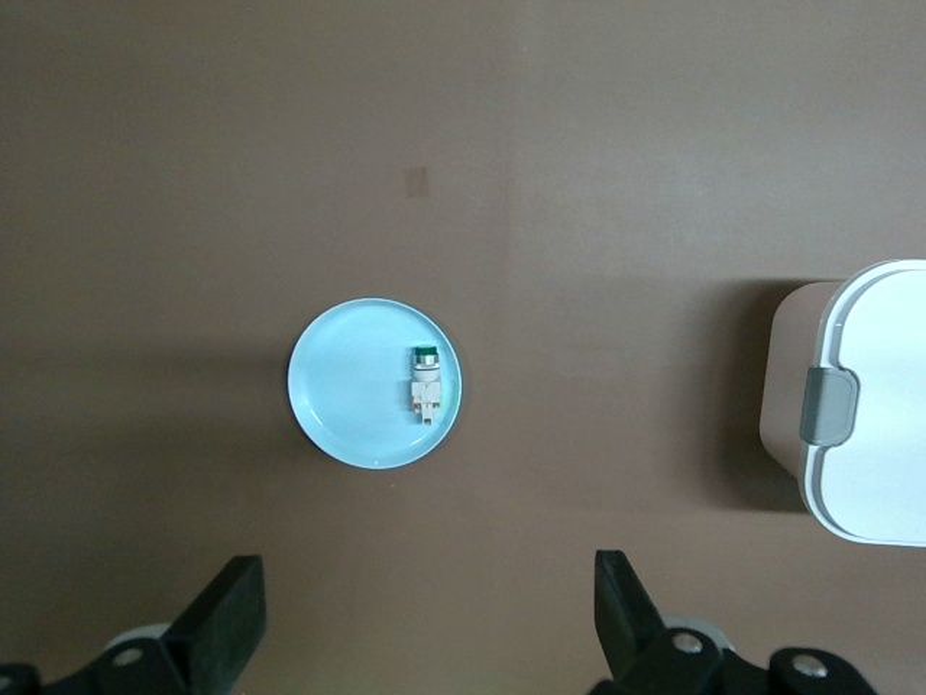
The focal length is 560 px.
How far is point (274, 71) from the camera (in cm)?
56.5
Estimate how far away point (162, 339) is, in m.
0.611
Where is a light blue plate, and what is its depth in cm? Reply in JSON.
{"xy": [352, 355], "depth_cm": 60.6}
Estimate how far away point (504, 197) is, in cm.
58.1
